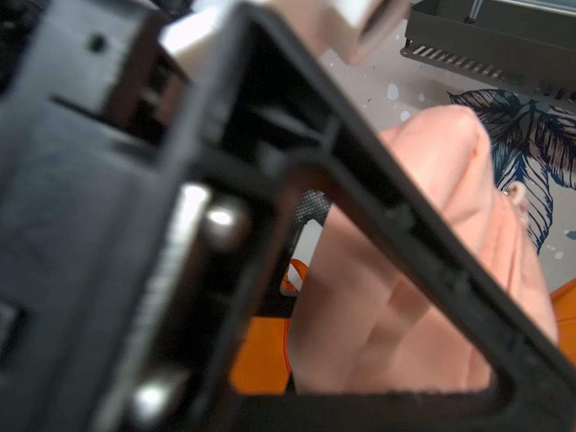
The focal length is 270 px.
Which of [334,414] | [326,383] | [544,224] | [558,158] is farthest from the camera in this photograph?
[544,224]

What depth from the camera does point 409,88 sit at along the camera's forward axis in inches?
23.49

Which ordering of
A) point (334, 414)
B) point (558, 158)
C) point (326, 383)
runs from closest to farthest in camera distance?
point (334, 414) < point (326, 383) < point (558, 158)

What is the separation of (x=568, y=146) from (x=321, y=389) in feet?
2.017

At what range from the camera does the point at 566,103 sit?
12.48 inches

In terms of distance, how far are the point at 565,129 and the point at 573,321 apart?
38.8 cm

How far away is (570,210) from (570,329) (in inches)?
14.84

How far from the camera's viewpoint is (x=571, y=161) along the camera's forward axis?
17.34 inches

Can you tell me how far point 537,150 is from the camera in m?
0.469

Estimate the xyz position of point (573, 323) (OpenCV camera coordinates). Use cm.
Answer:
(25.6, 9.0, 21.9)

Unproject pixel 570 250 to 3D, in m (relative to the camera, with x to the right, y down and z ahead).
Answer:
(0.547, 0.062, 0.477)

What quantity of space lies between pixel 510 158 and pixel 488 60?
0.240 m

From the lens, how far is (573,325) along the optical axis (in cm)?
22.0

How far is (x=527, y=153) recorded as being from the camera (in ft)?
1.583

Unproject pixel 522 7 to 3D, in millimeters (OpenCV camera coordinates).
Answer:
(357, -295, 387)

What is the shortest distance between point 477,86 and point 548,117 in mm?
131

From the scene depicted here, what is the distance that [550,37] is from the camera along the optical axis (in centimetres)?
37.7

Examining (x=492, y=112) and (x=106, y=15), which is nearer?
(x=106, y=15)

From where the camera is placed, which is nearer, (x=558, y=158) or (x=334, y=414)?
(x=334, y=414)

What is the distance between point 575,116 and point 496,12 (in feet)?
0.696

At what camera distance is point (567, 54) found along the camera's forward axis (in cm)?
29.7

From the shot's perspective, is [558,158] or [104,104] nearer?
[104,104]

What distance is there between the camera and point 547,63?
0.314m
